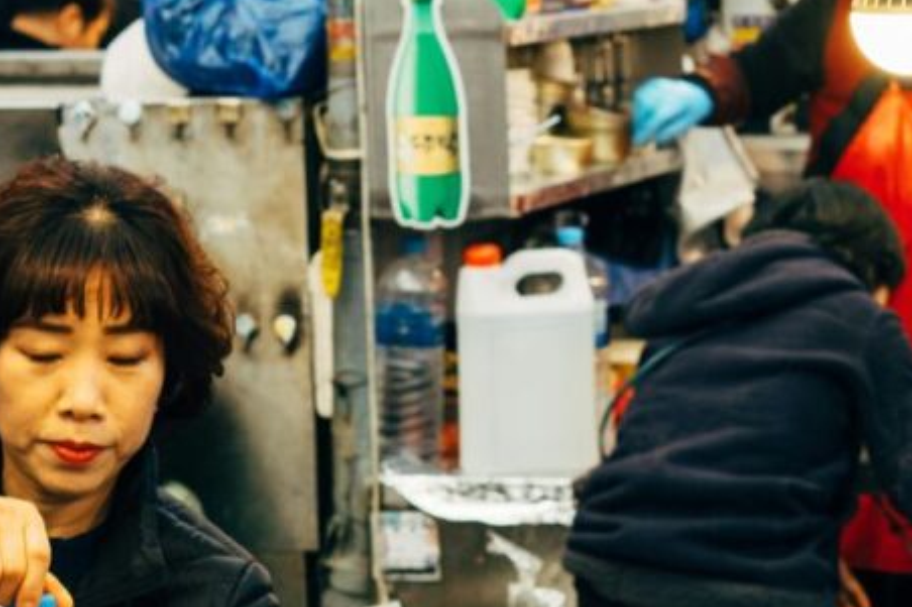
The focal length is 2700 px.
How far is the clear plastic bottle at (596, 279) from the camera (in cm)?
703.5
